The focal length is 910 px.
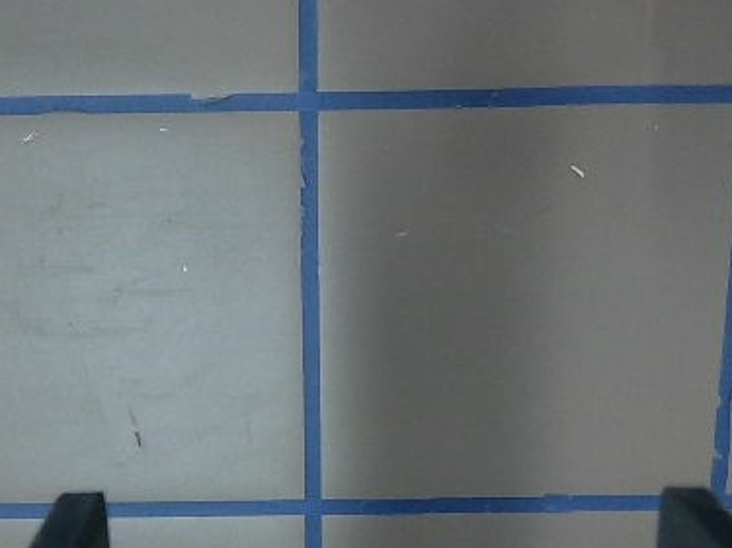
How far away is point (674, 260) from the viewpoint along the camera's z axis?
52.0 cm

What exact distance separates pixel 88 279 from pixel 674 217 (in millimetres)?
328

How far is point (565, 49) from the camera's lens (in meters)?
0.494

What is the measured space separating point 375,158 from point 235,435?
0.590ft

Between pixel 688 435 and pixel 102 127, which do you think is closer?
pixel 102 127

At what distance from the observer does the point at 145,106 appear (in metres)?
0.490

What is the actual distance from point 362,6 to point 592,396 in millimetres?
255

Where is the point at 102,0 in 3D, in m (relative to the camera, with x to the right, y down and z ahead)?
(-0.140, -0.145, 0.478)

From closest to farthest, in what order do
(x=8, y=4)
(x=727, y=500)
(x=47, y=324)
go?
(x=8, y=4) < (x=47, y=324) < (x=727, y=500)

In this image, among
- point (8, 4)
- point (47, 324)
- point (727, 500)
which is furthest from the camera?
point (727, 500)

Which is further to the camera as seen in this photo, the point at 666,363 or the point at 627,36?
the point at 666,363

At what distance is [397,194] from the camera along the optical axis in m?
0.506

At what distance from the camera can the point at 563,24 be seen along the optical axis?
0.492 m

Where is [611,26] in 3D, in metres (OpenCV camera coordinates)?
(0.130, -0.131, 0.493)

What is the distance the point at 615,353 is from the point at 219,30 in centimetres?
28.5

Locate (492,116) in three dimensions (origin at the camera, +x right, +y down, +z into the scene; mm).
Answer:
(68, -86, 500)

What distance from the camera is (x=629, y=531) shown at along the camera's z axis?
552 mm

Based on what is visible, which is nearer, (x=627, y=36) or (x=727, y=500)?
(x=627, y=36)

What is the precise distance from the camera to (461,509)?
21.44 inches

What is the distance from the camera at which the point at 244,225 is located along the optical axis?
1.659 ft

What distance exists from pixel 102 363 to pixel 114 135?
0.428ft

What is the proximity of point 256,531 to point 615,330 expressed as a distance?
0.241 metres

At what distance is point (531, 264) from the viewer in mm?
517
